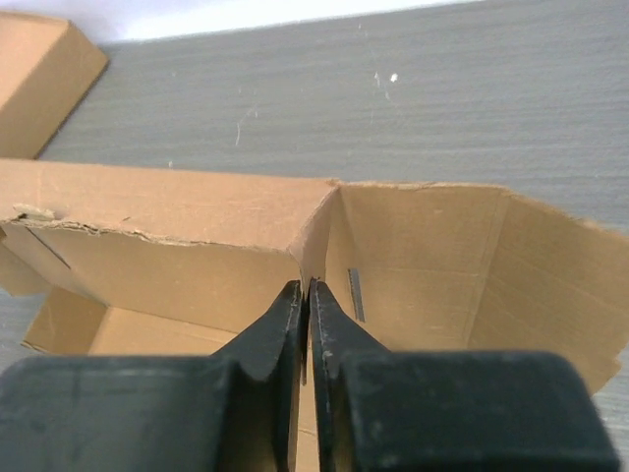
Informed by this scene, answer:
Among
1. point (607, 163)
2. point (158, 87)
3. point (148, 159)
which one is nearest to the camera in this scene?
point (607, 163)

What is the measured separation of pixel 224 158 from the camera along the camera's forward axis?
41.5 centimetres

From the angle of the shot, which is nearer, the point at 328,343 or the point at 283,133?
the point at 328,343

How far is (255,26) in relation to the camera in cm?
49.8

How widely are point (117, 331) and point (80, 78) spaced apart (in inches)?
14.72

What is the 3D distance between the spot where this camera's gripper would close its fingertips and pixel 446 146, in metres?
0.264

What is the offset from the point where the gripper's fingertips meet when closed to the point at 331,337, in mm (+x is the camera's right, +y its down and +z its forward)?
(7, 4, -63)

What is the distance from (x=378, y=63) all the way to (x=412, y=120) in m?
0.090

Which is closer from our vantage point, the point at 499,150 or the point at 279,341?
the point at 279,341

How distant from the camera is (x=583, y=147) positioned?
1.055ft

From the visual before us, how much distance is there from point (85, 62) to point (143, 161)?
200 mm

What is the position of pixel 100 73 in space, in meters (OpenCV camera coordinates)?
(-0.293, -0.235, 0.537)

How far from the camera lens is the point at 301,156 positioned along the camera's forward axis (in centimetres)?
39.1

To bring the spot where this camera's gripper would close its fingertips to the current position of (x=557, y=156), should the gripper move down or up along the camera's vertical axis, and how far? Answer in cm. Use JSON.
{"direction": "up", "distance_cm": 8.9}

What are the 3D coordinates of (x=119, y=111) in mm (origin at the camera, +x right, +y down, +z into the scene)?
(-245, -166, 494)

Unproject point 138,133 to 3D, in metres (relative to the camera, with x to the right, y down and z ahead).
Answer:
(-0.209, -0.131, 0.468)

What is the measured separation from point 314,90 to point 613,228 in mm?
304

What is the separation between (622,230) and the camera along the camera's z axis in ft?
0.941

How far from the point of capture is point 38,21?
1.697 feet

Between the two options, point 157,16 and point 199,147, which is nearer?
point 199,147

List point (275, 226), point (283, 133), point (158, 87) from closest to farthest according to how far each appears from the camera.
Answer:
point (275, 226) → point (283, 133) → point (158, 87)

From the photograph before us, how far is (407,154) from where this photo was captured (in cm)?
36.1

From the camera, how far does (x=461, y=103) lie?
370 millimetres

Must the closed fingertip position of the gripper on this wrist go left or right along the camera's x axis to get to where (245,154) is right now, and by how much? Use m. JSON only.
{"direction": "left", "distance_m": 0.066}

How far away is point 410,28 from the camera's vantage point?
1.402 feet

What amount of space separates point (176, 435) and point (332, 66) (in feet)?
1.486

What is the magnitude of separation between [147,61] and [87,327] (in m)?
0.373
